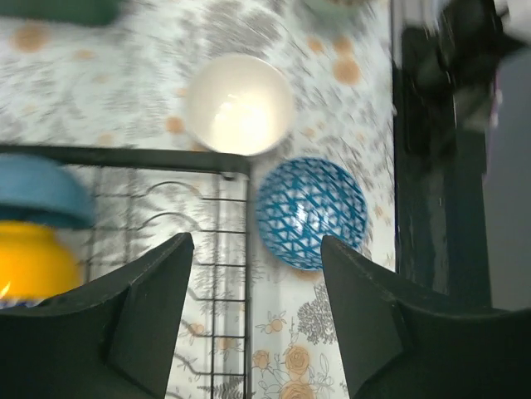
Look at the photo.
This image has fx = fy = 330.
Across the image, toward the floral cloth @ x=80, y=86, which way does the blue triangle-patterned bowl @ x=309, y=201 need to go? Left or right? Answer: Left
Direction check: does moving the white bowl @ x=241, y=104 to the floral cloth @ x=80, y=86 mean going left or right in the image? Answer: Left
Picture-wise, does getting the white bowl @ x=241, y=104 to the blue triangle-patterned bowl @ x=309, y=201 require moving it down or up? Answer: Down
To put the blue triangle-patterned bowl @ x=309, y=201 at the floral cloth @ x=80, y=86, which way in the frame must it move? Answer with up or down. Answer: Up
